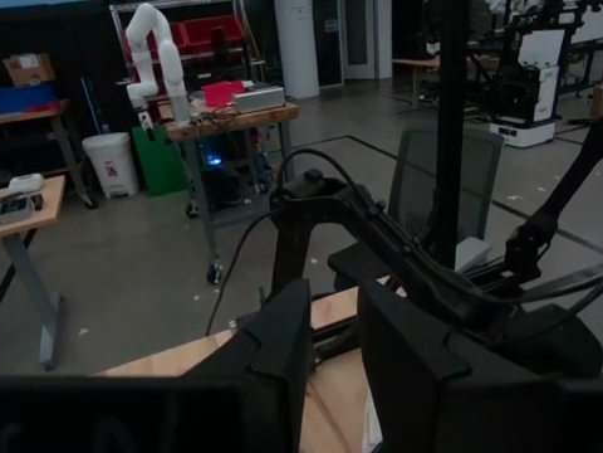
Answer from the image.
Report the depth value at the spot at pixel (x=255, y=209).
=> approximately 2.91 m
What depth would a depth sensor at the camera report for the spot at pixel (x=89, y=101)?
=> approximately 4.57 m
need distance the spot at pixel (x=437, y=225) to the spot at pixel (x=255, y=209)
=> approximately 2.21 m
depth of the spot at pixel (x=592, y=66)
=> approximately 5.18 m
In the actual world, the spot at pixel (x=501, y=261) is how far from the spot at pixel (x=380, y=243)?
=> approximately 0.65 m
